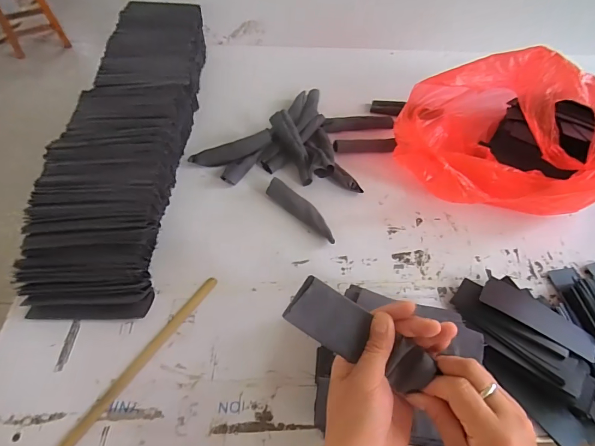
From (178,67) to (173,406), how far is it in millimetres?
563

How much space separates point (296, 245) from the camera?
0.579 m

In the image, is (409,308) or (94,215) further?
(94,215)

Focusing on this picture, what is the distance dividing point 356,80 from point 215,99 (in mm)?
312

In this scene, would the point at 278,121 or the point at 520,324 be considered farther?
the point at 278,121

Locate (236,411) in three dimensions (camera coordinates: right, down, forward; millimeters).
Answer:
(-69, 220, 447)

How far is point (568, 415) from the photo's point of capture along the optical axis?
423 millimetres

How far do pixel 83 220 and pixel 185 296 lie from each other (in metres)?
0.164

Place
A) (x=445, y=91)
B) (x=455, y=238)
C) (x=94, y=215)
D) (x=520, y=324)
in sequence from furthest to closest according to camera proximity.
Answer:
(x=445, y=91) → (x=455, y=238) → (x=94, y=215) → (x=520, y=324)

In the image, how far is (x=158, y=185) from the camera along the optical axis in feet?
1.816

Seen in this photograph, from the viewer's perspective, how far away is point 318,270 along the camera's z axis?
55.5 centimetres

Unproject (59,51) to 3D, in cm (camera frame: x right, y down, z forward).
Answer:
(-136.4, -99.4, 232.1)

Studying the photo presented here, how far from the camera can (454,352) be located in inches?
15.94

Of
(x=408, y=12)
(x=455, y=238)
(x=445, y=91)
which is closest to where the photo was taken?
(x=455, y=238)

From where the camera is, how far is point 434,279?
0.541m

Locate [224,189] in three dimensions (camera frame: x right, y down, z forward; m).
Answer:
(-0.121, -0.057, 0.650)

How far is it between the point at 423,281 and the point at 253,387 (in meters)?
0.277

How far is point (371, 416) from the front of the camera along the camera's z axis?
0.276 metres

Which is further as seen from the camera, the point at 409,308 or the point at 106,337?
the point at 106,337

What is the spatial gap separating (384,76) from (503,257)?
492 mm

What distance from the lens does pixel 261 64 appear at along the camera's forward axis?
0.903 metres

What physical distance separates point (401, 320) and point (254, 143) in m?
0.468

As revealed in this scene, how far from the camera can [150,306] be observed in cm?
52.8
